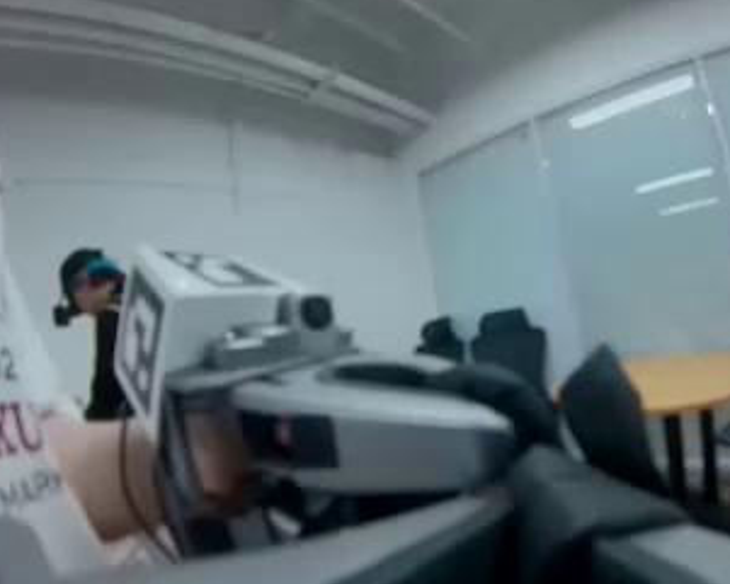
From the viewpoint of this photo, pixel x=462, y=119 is 2.50 m away.
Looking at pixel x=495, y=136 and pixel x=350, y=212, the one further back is pixel x=350, y=212.
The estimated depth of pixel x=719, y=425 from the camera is 1.18 m.
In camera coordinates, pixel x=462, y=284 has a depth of 2.53 m.
